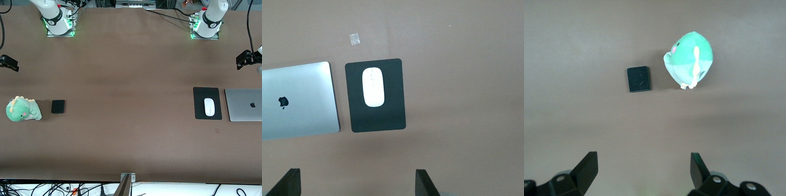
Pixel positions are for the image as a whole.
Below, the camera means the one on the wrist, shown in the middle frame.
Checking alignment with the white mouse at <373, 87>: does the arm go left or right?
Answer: Right
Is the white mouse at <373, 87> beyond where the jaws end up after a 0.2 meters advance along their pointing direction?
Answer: Yes
